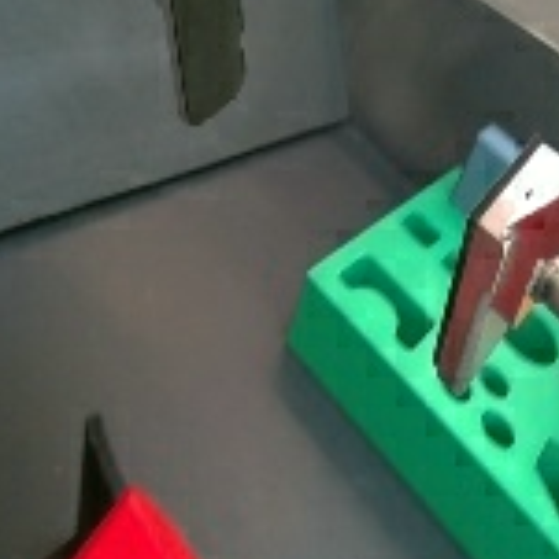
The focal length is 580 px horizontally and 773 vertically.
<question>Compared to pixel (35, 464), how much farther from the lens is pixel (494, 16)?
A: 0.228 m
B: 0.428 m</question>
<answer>A</answer>
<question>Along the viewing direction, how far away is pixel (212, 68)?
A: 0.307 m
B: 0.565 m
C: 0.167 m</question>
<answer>C</answer>
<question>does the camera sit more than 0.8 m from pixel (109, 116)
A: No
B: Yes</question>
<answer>A</answer>
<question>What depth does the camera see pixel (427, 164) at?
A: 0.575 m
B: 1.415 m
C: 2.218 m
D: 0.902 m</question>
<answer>A</answer>
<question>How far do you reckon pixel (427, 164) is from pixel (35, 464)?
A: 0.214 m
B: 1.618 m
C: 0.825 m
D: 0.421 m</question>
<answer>D</answer>
